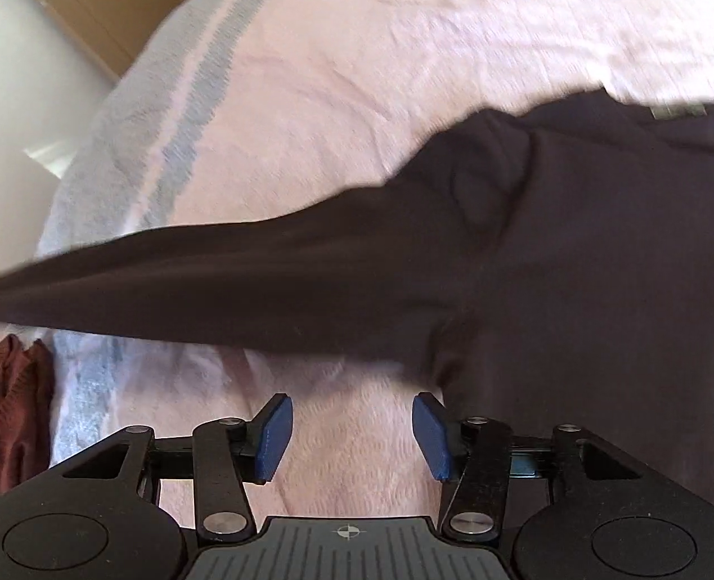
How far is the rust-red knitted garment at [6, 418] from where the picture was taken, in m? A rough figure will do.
It's roughly 0.29 meters from the lens.
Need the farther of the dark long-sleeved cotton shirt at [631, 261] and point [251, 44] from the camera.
Point [251, 44], by depth.
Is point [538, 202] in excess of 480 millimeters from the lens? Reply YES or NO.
NO.
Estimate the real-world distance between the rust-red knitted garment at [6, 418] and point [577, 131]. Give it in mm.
roughly 571 millimeters
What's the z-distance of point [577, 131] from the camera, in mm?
It's 271 millimeters away.
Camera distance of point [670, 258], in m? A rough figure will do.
0.21 meters or so.
